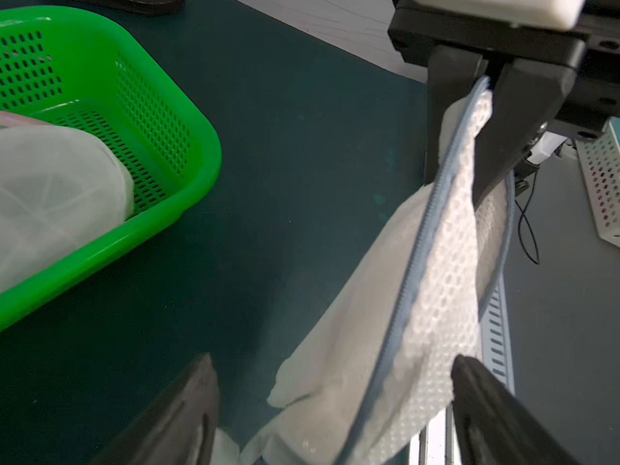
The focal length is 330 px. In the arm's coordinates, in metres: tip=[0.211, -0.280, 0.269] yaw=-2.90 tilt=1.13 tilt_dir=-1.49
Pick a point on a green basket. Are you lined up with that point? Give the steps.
Green basket: at (53, 63)
Where the gripper would land, going straight down: (247, 424)
Offset right in the picture ≈ -0.259 m
Offset up in the picture ≈ 0.302 m
Picture right, in the arm's axes = (cos(yaw), sin(yaw)) = (cos(-2.90), sin(-2.90)) = (-0.971, -0.239)
Picture up, in the arm's axes = (-sin(yaw), cos(yaw)) = (0.239, -0.971)
Move = offset right * picture right + offset up * picture up = -0.259 * (-0.971, -0.239) + 0.302 * (0.239, -0.971) = (0.324, -0.231) m
New position = tip + move = (0.211, -0.280) + (0.324, -0.231) = (0.535, -0.511) m
Length of the move = sqrt(0.324^2 + (-0.231)^2) = 0.398 m
Lined up (within 0.02 m)? 0.398 >= 0.02, so no
